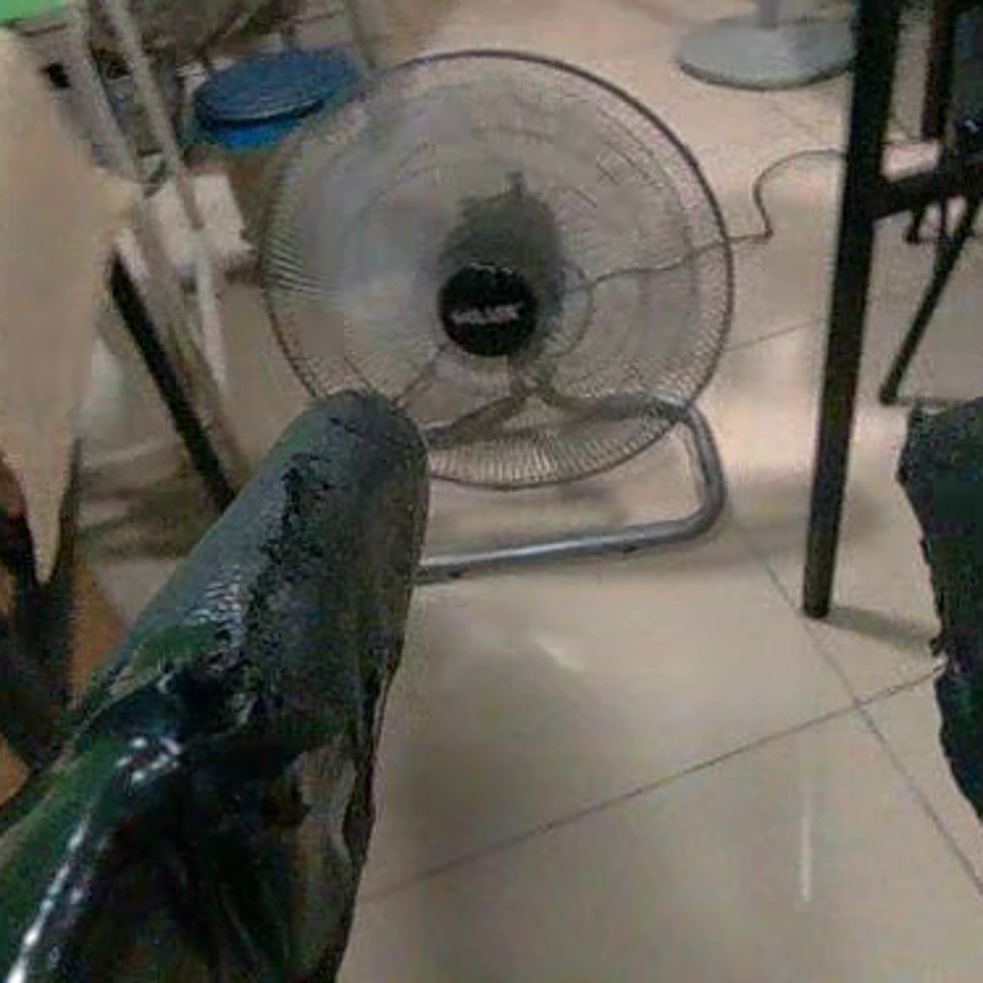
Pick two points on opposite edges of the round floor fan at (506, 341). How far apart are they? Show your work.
Actual span ≈ 49.8 cm
Endpoints: (468, 54), (535, 559)
Apparent span = √((535 - 468)² + (559 - 54)²) = 509 px
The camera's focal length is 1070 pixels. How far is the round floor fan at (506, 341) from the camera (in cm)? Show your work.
Distance = focal length × actual span / apparent span = 1070 × 49.8 / 509 = 104.7 cm
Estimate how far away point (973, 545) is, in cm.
8.5
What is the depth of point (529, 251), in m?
0.97
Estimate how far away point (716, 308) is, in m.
0.98
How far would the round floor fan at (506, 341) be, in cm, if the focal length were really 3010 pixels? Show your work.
Distance = focal length × actual span / apparent span = 3010 × 49.8 / 509 = 294.5 cm
